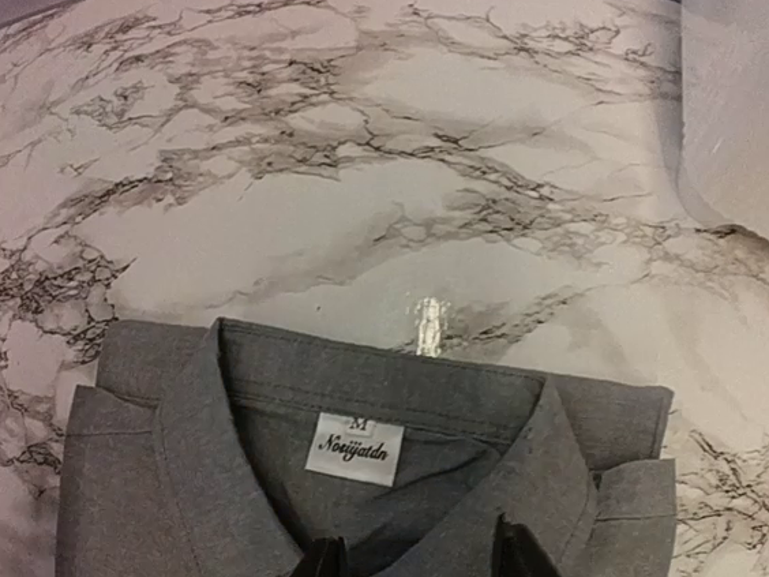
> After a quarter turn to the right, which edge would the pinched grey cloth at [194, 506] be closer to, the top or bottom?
top
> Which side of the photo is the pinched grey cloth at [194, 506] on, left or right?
left
